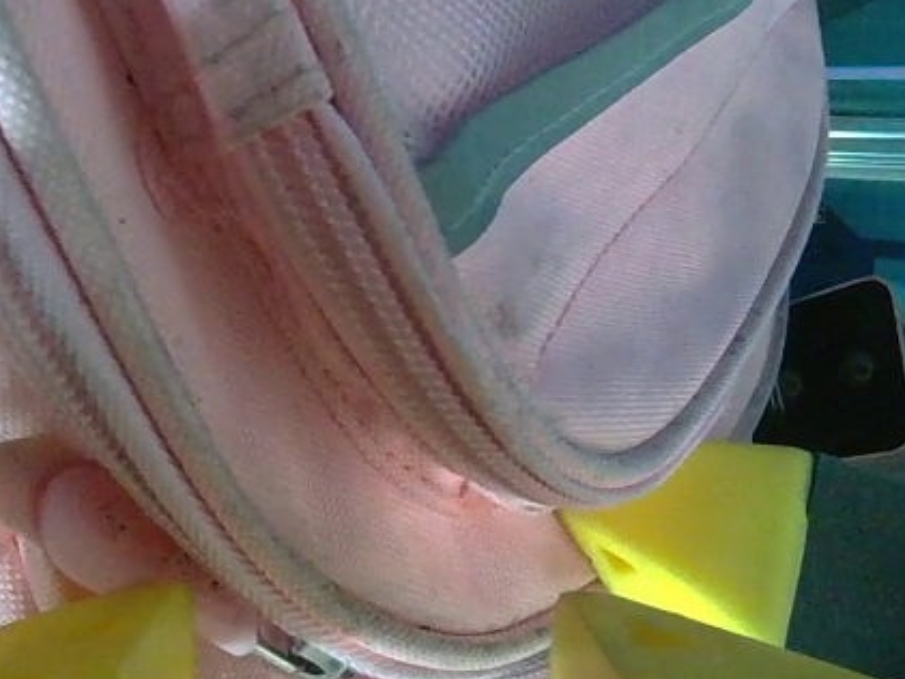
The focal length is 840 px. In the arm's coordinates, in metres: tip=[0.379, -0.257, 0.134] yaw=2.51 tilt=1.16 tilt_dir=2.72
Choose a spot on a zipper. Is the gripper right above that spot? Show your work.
Zipper: at (411, 402)
Spot straight below the gripper: (335, 623)
Gap right in the picture ≈ 0.011 m
Gap up in the picture ≈ 0.023 m
Picture right, in the arm's axes = (cos(yaw), sin(yaw)) = (cos(2.51), sin(2.51)) = (-0.807, 0.590)
Picture up, in the arm's axes = (-sin(yaw), cos(yaw)) = (-0.590, -0.807)
Move = gap right × picture right + gap up × picture up = 0.011 × (-0.807, 0.590) + 0.023 × (-0.590, -0.807) = (-0.022, -0.012) m
New position = tip + move = (0.379, -0.257) + (-0.022, -0.012) = (0.357, -0.269) m
Length of the move = √((-0.022)² + (-0.012)²) = 0.025 m
Lined up (within 0.02 m)? 0.025 ≥ 0.02, so no
